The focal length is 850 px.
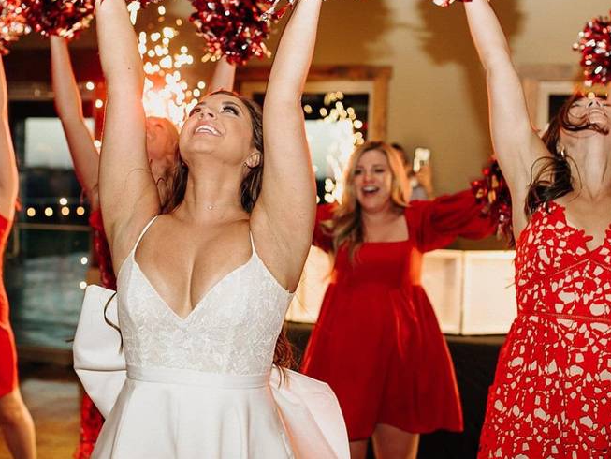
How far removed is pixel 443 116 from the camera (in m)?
6.21

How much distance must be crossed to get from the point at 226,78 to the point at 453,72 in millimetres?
3786

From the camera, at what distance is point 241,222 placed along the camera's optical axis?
1891mm

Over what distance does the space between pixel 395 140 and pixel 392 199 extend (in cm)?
315

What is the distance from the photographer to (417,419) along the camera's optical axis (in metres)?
3.07

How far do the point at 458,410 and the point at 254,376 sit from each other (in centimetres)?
157

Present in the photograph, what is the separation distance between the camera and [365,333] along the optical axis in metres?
3.10

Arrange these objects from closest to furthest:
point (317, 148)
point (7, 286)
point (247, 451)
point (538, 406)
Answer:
point (247, 451) → point (538, 406) → point (317, 148) → point (7, 286)

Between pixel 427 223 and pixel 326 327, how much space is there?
1.78 feet

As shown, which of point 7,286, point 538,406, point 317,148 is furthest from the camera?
point 7,286

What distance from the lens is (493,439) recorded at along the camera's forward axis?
2.20m

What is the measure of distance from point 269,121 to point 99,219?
1296 mm

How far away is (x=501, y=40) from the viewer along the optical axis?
7.40ft

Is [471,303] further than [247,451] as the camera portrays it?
Yes

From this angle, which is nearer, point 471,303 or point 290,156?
point 290,156

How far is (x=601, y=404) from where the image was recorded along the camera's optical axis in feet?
6.98

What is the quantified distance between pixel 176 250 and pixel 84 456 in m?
1.41

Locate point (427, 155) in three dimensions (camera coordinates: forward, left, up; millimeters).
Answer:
(6183, -880, 540)

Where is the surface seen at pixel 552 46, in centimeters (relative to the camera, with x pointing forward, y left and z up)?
(596, -171, 127)

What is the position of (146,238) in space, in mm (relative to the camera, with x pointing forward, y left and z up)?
(1856, 352, -20)

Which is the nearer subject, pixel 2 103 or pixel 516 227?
pixel 516 227

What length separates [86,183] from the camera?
9.31ft

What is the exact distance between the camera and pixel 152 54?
6460mm
